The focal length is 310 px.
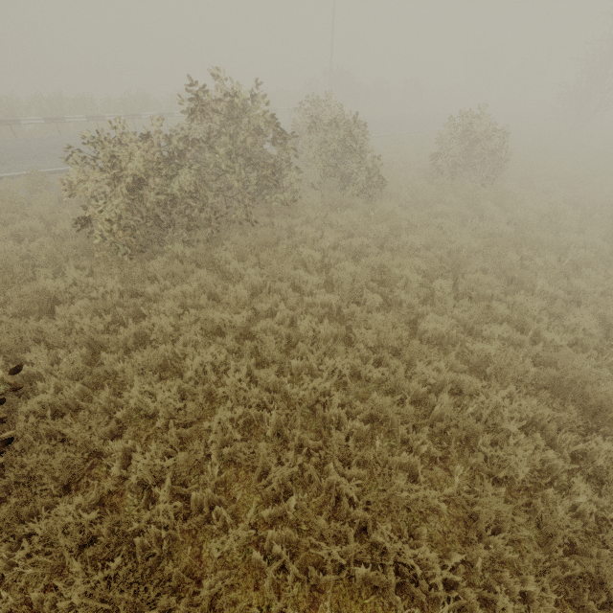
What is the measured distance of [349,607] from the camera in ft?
9.96

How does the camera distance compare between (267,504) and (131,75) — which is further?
(131,75)

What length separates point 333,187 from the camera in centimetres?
1180

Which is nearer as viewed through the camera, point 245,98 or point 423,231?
point 245,98

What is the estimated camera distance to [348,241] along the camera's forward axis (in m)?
7.98

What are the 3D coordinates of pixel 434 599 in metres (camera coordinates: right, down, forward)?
(1.30, 2.97, 3.11)

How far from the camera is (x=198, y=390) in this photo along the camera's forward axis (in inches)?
173

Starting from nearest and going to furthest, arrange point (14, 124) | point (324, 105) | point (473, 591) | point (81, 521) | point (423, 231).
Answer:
point (473, 591) → point (81, 521) → point (423, 231) → point (324, 105) → point (14, 124)

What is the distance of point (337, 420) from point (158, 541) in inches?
95.4

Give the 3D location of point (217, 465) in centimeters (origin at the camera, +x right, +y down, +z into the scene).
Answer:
(-108, 195, 375)

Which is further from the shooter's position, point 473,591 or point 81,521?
point 81,521

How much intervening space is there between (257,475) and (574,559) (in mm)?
3548

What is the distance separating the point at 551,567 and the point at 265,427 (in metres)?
3.61

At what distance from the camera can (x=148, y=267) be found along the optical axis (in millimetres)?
7422

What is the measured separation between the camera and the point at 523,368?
4.76 meters

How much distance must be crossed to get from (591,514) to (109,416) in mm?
6437

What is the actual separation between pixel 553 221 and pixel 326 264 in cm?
834

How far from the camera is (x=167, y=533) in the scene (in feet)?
10.7

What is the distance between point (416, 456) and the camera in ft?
12.5

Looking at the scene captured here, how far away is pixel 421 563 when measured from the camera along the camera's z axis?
3.19 meters

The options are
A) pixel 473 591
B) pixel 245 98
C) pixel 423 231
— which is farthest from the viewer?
pixel 423 231

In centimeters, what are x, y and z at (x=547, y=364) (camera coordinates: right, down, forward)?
(424, 102, 540)

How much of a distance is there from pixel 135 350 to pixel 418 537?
5149 mm
